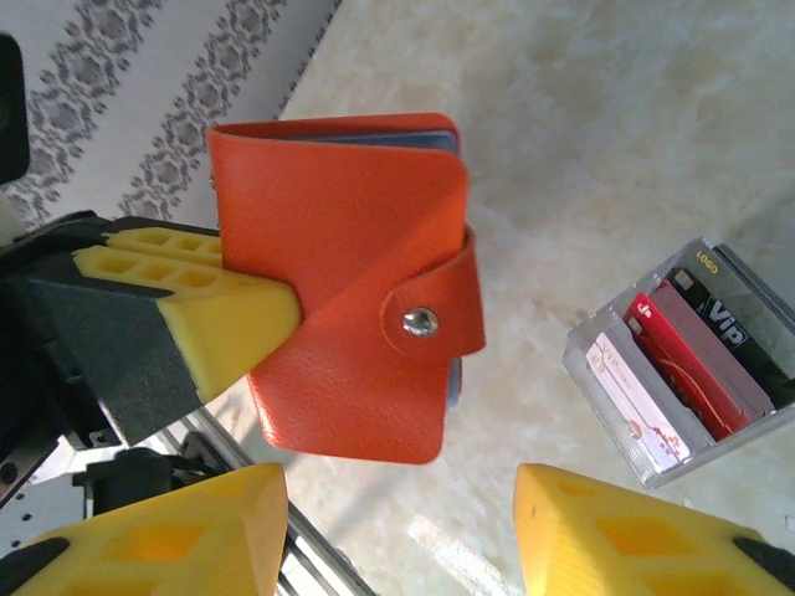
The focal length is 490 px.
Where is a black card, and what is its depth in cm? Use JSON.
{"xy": [745, 345], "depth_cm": 26.7}
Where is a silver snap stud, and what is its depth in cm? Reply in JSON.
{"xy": [421, 323], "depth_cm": 14.6}
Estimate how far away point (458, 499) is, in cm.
38.7
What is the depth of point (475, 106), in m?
0.492
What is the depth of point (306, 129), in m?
0.136
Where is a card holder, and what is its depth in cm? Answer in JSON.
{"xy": [337, 286], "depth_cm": 14.6}
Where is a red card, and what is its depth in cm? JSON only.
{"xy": [690, 360], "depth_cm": 27.5}
